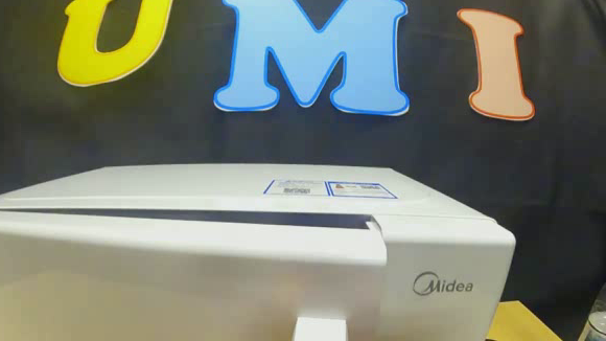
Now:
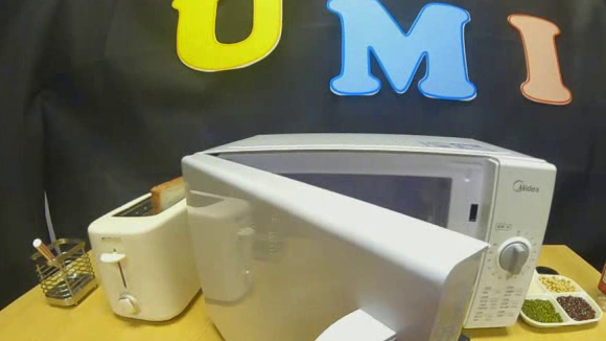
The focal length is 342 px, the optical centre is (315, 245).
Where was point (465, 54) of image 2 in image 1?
[396, 56]
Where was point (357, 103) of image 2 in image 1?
[250, 120]
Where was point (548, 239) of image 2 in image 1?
[495, 290]
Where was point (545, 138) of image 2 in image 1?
[498, 161]
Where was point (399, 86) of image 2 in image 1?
[304, 97]
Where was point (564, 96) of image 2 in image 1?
[525, 110]
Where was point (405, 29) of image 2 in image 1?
[319, 25]
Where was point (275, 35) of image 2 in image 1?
[157, 38]
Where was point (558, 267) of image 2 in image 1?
[509, 339]
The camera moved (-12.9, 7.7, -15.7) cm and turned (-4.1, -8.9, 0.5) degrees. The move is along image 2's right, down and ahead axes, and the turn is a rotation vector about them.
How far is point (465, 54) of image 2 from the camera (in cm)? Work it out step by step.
Match in image 1: (396, 56)
Lens distortion: too large to triangulate
Depth ≈ 60.4 cm
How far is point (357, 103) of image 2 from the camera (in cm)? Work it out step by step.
Match in image 1: (250, 120)
Lens distortion: too large to triangulate
Depth ≈ 69.0 cm
